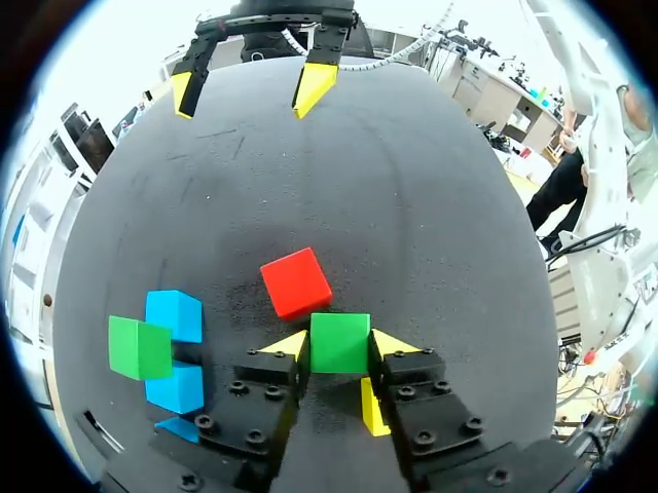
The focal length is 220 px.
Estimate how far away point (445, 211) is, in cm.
17.7
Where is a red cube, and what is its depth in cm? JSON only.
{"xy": [295, 283], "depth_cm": 11.1}
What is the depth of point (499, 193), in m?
0.198
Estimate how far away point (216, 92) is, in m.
0.270
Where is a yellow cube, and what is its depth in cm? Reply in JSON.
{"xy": [372, 406], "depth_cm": 8.6}
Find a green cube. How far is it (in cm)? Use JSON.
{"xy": [339, 342], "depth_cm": 10.0}
